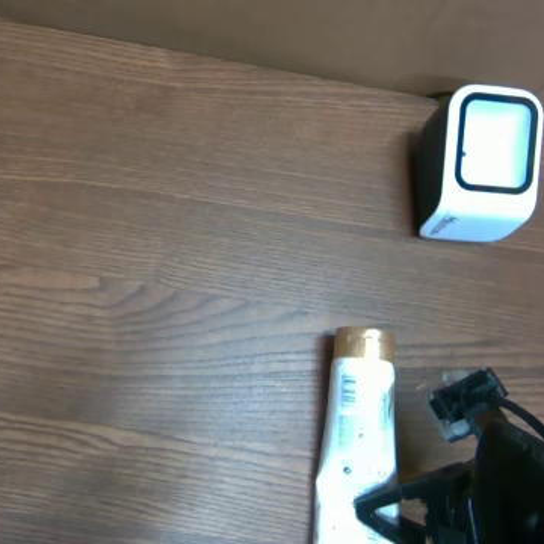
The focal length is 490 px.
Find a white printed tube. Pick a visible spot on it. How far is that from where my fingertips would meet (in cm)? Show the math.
Where the fingertips would meet: at (206, 447), depth ≈ 9.5 cm
White printed tube: at (357, 460), depth ≈ 38.3 cm
Forward = object depth - fingertip depth = 38.3 - 9.5 = 28.8 cm
Right of the fingertips ≈ 11.5 cm
Down from the fingertips ≈ 11.2 cm
Distance = √(forward² + right² + down²) = √(28.8² + 11.5² + 11.2²) = 33.0 cm
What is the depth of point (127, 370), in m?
0.413
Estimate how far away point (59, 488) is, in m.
0.382
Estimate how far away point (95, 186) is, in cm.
45.9
